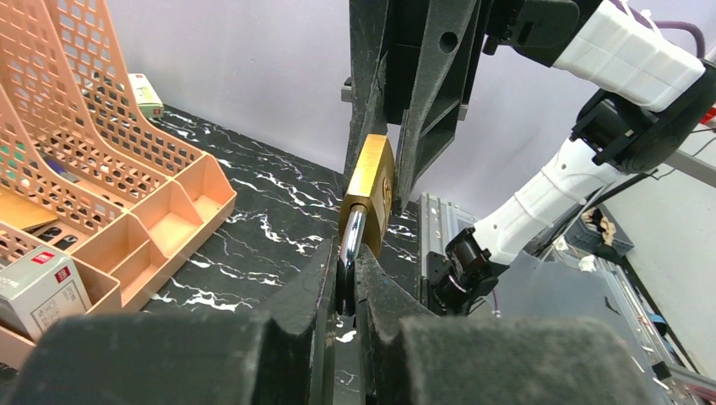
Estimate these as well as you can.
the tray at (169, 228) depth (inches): 20.5
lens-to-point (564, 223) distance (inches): 31.8
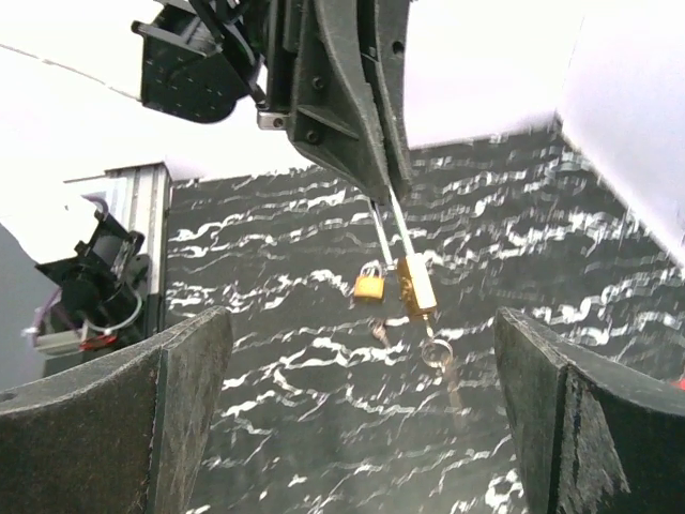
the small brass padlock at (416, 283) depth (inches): 8.0
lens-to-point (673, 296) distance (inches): 23.0
